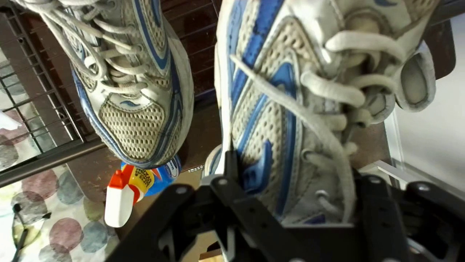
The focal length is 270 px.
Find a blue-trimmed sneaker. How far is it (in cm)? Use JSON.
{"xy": [115, 35], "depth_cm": 19.8}
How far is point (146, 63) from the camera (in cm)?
21.7
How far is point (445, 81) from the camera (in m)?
0.97
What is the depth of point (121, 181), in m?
0.37
